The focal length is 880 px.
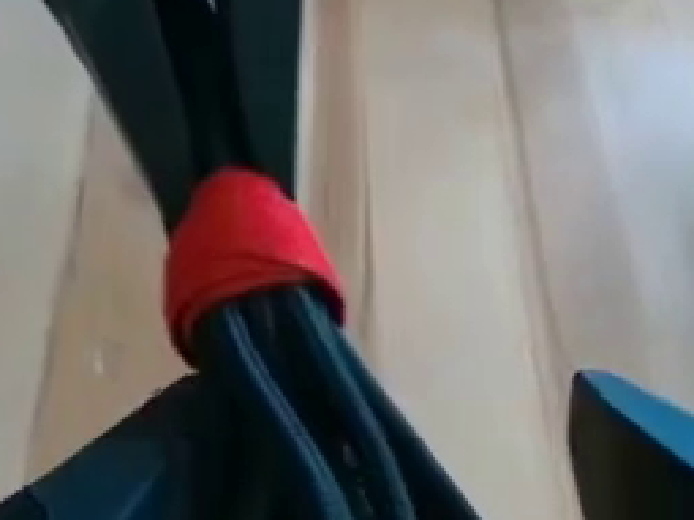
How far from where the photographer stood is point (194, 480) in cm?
8.4

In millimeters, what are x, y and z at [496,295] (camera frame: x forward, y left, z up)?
(262, -44, -10)

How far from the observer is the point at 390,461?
0.089 metres

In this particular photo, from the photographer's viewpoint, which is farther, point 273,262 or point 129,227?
point 129,227

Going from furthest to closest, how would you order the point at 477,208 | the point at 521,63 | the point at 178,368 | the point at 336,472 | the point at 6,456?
the point at 521,63 → the point at 477,208 → the point at 178,368 → the point at 6,456 → the point at 336,472

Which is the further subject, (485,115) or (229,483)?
(485,115)

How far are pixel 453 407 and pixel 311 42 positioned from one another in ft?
0.434

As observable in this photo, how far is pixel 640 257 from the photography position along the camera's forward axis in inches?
11.26

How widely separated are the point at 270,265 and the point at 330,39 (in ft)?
0.708

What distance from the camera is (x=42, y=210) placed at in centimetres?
23.5

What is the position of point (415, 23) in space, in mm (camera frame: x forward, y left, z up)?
(316, -24, 84)

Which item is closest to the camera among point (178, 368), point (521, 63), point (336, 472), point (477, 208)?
point (336, 472)

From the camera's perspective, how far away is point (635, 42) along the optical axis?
34.5cm

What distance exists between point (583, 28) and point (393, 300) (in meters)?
0.157

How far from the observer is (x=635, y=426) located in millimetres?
92

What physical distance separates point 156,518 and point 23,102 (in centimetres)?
20.5

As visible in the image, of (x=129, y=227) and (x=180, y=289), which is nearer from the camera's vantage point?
(x=180, y=289)

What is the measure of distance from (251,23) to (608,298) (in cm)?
19.4

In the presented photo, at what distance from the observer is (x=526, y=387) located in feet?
0.811

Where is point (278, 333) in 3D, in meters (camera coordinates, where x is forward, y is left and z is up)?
(0.098, 0.008, -0.008)

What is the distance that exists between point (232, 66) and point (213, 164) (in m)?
0.012

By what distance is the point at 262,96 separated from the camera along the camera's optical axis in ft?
0.351

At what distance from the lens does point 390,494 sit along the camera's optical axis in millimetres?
87
